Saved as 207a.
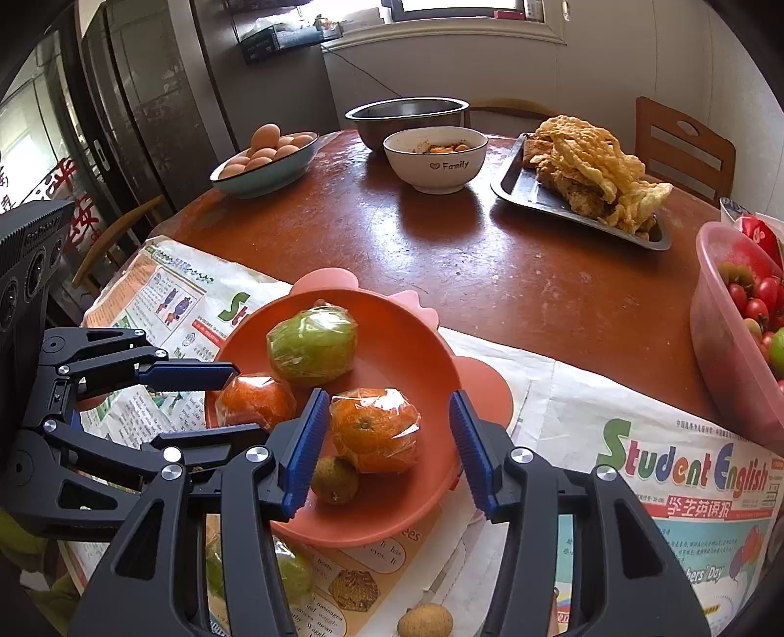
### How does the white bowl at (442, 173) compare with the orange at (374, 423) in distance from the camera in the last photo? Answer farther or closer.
farther

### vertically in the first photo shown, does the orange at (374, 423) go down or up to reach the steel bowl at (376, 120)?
up

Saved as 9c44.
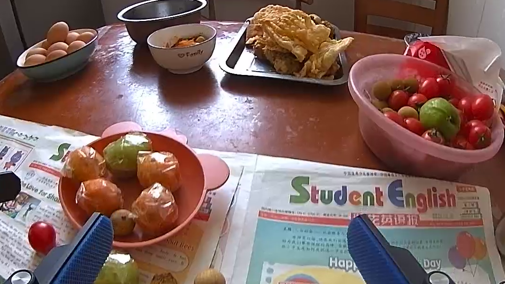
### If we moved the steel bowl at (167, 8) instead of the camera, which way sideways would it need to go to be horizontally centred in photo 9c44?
right

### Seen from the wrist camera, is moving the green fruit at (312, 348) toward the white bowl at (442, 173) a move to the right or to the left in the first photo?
right

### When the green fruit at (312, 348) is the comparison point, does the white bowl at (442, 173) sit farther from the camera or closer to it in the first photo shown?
farther

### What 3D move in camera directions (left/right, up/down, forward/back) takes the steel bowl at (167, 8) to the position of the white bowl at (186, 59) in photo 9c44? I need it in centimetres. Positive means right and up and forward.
[+7.9, -18.5, -20.0]

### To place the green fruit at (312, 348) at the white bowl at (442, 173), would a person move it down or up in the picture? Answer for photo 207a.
up

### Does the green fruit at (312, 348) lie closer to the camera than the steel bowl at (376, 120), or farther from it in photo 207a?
closer

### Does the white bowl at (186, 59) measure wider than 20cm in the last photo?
no

